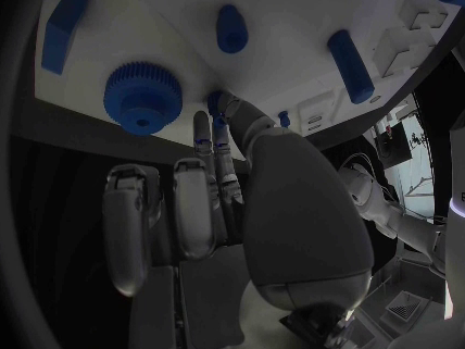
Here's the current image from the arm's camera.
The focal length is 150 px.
I'd like the distance from the camera to the blue gear seen at (141, 96). (Unit: centimeters) Answer in a sentence.
=> I'd say 7.4 cm.
What's the end-to-end length of the blue peg seen at (232, 26), in centimeters? Tell me briefly.
=> About 1.8 cm, I think.
Give me the depth of the blue peg seen at (232, 26). (Unit: centimeters) Answer in a sentence.
=> That's 4.6 cm.
